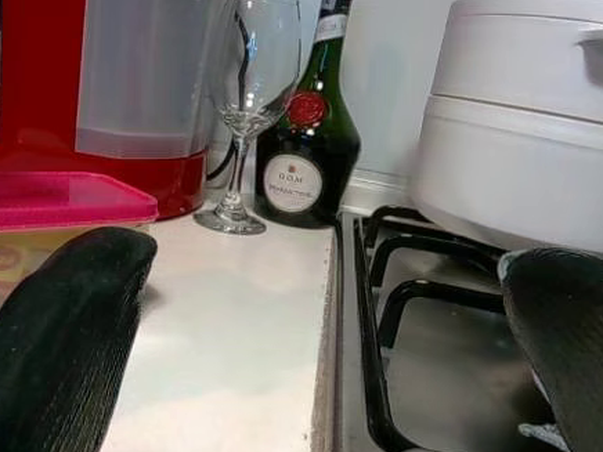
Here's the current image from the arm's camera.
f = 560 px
Not the pixel distance, the real one: how far is the spot at pixel [594, 51] from the spot at pixel [336, 4]? Use a full sentence. The direct distance between the spot at pixel [594, 51] and the spot at pixel [336, 4] works out to 0.245 m.
Not the pixel distance, the real one: how far is the spot at pixel [270, 209] from the spot at pixel [122, 308]? Use a full sentence. The direct distance between the spot at pixel [270, 209] and the spot at pixel [122, 308] works out to 0.458 m.
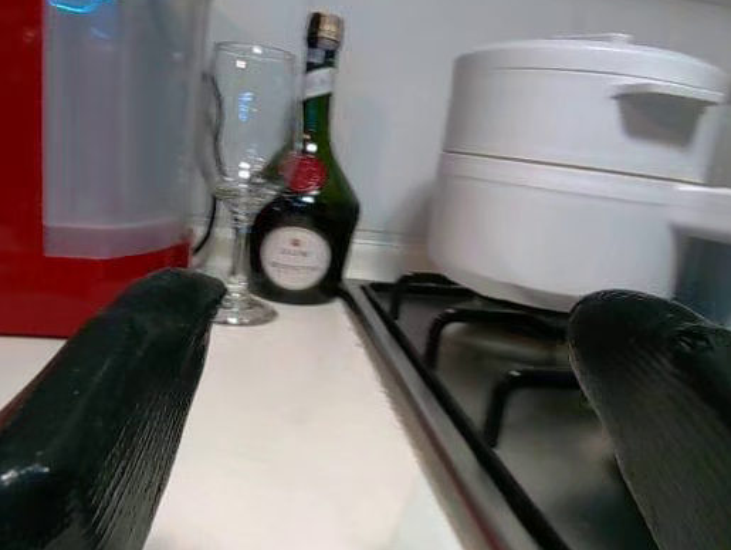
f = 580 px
Not the pixel distance, the real one: how far is the spot at pixel [138, 314] from the spot at pixel [129, 356]? Use a full sentence. The direct distance between the spot at pixel [138, 314] and the spot at pixel [129, 356] works out to 0.009 m.
Not the pixel distance, the real one: how far is the spot at pixel [409, 475] from the spot at pixel [95, 383]? Use a full sentence. The direct distance between the spot at pixel [409, 475] and the spot at pixel [95, 383] works out to 0.220 m.
